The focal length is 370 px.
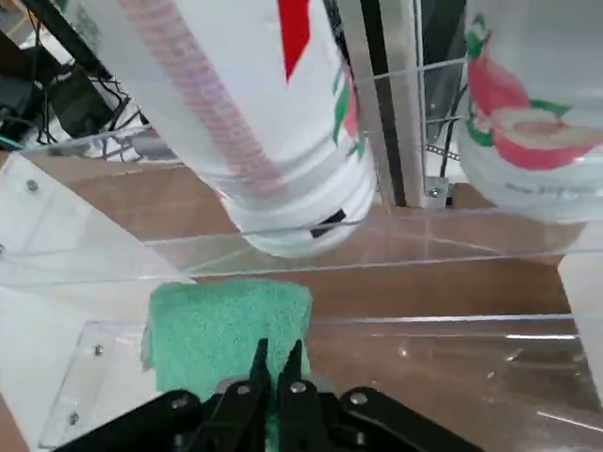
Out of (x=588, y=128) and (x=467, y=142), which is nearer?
(x=588, y=128)

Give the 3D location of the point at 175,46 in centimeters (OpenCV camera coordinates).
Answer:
(-2.6, -3.7, 7.5)

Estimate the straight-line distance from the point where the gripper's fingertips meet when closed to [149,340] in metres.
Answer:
0.065

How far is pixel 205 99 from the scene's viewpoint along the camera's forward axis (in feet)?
0.279

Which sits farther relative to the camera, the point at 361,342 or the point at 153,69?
the point at 361,342

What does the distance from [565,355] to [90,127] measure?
28.74 inches

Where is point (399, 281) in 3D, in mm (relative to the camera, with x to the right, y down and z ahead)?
(89, 49, 335)

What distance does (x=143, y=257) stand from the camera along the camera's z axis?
0.169m

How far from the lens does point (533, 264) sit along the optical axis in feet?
1.006

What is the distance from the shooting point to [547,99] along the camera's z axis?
0.090m

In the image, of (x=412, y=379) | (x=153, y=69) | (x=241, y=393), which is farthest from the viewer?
(x=412, y=379)

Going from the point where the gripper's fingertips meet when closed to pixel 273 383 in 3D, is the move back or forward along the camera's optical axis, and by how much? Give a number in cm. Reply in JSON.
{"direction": "back", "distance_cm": 3.6}

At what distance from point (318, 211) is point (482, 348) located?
23.2 centimetres

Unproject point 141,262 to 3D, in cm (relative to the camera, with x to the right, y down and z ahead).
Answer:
(-7.7, 1.7, 17.3)

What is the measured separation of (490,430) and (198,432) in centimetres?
25.6

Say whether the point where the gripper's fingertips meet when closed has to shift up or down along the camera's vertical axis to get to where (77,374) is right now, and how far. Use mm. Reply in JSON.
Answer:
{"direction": "down", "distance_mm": 45}

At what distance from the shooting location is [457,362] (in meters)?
0.287

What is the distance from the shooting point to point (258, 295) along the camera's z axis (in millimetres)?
159

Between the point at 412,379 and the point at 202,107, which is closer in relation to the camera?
the point at 202,107

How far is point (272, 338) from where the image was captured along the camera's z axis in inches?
5.77

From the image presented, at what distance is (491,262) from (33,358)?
34.6cm

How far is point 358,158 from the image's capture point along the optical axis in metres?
0.130

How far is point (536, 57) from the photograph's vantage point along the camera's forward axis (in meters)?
0.084

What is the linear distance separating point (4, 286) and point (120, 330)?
0.303 feet

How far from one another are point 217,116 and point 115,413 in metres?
0.271

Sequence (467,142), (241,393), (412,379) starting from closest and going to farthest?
(241,393), (467,142), (412,379)

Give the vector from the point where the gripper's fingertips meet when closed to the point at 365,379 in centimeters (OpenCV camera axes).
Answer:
(6.0, 7.2, 14.5)
